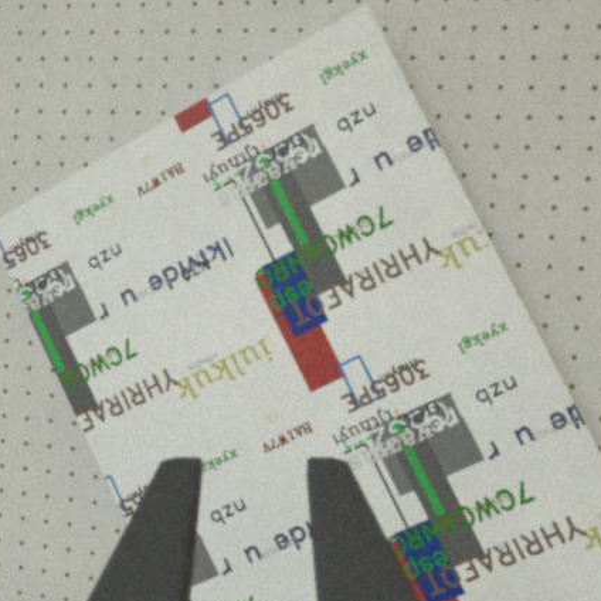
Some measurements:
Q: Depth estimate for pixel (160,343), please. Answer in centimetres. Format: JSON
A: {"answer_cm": 21.3}
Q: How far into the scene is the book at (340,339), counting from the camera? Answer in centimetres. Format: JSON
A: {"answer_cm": 20.5}
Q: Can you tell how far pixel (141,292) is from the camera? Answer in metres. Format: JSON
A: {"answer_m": 0.213}
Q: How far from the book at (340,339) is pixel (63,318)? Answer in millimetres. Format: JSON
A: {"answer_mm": 90}
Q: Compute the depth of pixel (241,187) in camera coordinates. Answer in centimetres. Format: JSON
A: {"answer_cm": 20.8}
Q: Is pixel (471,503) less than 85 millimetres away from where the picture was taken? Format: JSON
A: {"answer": false}
